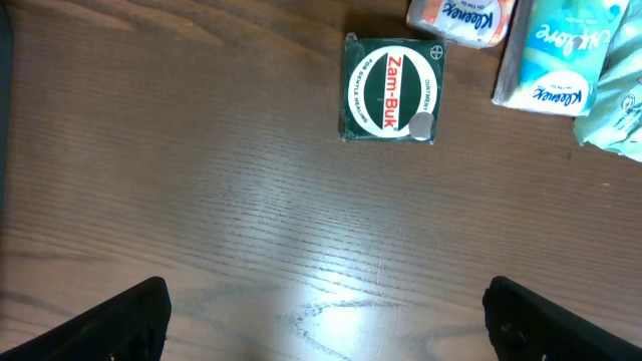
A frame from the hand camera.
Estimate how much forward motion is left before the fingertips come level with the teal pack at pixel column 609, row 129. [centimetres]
12.3 centimetres
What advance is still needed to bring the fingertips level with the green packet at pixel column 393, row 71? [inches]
5.4 inches
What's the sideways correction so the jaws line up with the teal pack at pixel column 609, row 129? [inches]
right 7.0 inches
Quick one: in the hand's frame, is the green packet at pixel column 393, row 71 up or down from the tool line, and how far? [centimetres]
up 4.5 centimetres
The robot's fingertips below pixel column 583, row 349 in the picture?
no
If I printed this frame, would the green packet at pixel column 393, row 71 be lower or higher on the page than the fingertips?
higher
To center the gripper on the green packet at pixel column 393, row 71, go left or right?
right
